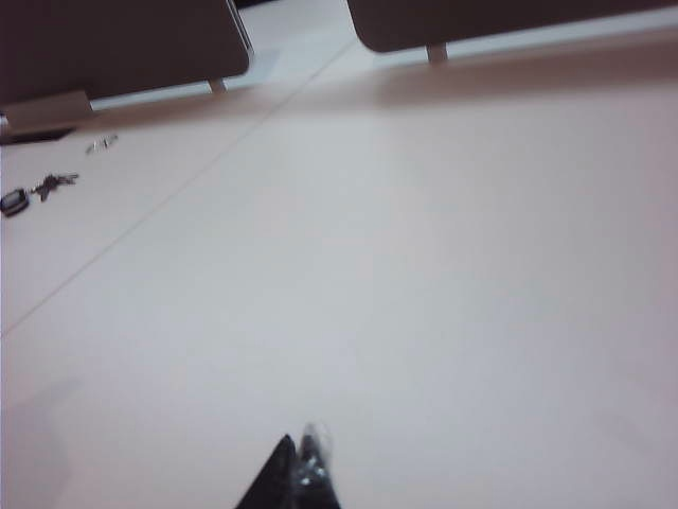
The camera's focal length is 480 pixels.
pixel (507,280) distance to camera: 0.28 meters
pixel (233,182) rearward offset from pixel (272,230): 0.10 meters
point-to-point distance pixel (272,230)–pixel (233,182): 0.13 meters
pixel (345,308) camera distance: 0.30 meters
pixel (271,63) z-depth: 0.88 meters
